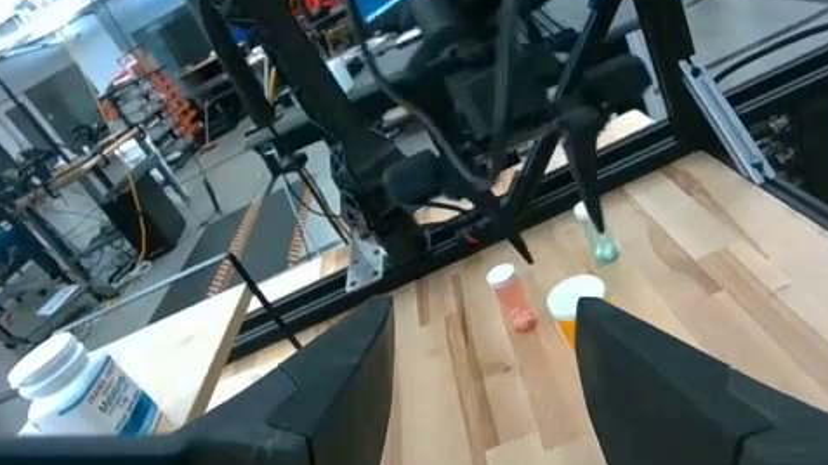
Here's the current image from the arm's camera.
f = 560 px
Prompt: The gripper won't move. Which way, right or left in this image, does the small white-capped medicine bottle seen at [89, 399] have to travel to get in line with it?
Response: right

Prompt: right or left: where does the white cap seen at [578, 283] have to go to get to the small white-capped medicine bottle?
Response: left

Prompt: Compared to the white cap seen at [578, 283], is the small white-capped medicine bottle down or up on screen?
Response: down

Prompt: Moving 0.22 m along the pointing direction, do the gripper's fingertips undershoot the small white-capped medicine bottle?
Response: Nope

